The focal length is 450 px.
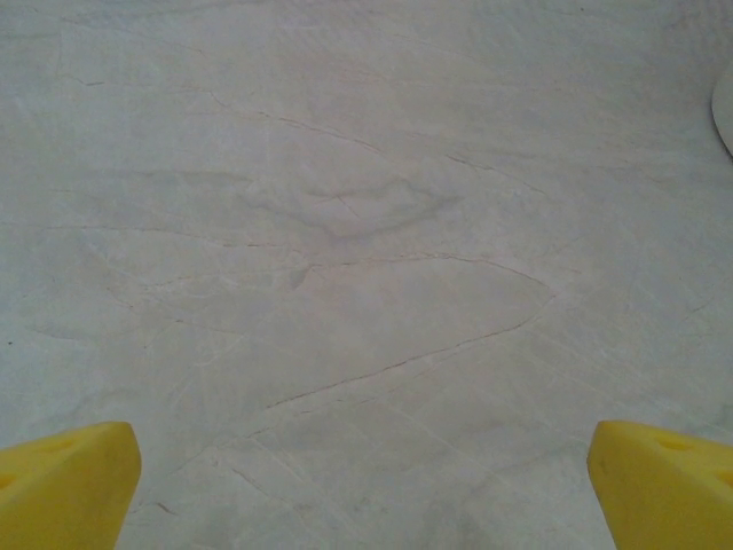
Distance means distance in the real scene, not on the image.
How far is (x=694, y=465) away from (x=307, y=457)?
10.1 cm

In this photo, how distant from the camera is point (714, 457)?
73 millimetres

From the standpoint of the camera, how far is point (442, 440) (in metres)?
0.144

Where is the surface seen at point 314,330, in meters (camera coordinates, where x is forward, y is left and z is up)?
(0.165, 0.017, -0.020)

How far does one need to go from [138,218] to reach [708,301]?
240mm

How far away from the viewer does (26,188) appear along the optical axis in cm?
20.0

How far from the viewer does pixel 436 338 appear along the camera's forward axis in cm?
16.5

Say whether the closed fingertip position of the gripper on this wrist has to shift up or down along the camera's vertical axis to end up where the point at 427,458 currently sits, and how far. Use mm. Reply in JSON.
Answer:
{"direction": "down", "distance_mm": 22}

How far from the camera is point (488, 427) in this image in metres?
0.147

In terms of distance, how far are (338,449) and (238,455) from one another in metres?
0.031

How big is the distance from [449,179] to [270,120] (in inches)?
3.88

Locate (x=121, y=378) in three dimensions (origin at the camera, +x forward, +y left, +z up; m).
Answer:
(0.151, 0.080, -0.034)

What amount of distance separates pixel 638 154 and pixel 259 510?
24.4 cm

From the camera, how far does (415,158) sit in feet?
0.735

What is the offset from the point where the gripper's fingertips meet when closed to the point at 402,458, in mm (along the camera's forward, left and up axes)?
(48, -13, -22)

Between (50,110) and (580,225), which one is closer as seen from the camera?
(580,225)

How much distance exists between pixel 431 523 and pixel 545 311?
0.295 feet

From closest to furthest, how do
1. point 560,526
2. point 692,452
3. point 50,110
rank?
point 692,452 → point 560,526 → point 50,110

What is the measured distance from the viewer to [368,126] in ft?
0.779

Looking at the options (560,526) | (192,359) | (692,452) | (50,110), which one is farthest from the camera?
(50,110)

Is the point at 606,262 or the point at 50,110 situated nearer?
the point at 606,262

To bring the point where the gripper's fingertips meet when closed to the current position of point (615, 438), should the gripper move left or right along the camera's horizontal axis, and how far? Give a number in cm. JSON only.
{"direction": "right", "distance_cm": 4.8}

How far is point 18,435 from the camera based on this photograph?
13.9 cm

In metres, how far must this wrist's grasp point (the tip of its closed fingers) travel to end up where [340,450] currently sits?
0.052

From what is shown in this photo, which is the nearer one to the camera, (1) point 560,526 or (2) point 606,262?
(1) point 560,526

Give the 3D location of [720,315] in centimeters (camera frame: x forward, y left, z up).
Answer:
(17.7, -14.4, -1.6)

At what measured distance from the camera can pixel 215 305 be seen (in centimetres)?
16.9
